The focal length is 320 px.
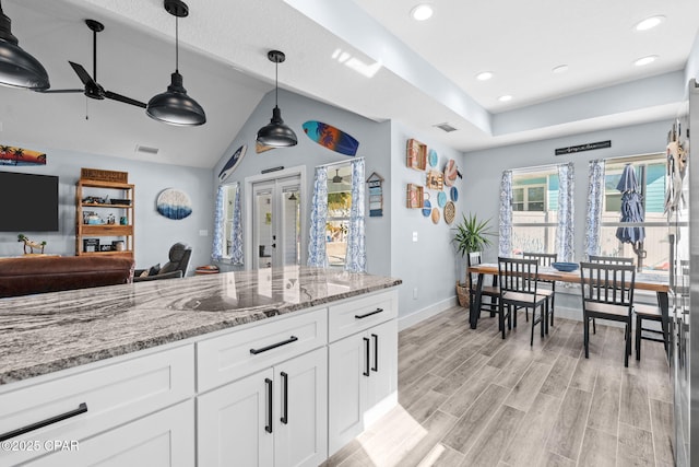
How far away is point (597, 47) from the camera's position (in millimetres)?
2982

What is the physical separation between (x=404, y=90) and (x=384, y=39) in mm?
536

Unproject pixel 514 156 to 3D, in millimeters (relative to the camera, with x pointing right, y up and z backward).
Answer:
(2563, 1184, -5027)

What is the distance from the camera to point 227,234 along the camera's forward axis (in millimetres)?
6926

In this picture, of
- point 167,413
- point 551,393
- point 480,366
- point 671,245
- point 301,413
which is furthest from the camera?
point 480,366

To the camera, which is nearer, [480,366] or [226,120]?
[480,366]

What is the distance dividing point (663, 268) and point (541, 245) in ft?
4.44

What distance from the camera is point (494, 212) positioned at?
17.1ft

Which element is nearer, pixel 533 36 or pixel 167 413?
pixel 167 413

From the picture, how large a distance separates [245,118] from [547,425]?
6.26m

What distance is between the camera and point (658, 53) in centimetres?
304

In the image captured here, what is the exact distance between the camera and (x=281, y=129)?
2.70 metres

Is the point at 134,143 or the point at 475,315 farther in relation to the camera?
the point at 134,143

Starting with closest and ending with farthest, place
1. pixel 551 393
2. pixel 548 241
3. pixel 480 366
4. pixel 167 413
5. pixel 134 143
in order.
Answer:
1. pixel 167 413
2. pixel 551 393
3. pixel 480 366
4. pixel 548 241
5. pixel 134 143

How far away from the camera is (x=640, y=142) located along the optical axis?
4027 millimetres

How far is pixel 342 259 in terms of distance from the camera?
462 centimetres

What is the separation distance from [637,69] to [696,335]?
3317 mm

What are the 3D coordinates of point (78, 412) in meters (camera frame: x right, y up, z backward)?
(-0.71, -0.47, -0.85)

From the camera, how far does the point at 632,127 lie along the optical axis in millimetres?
4078

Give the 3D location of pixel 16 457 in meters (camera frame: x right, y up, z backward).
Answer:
(-0.79, -0.53, -0.77)

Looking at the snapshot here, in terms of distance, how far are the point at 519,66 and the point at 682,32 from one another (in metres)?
1.21

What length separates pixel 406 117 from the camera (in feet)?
12.8

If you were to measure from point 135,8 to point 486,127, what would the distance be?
404 centimetres
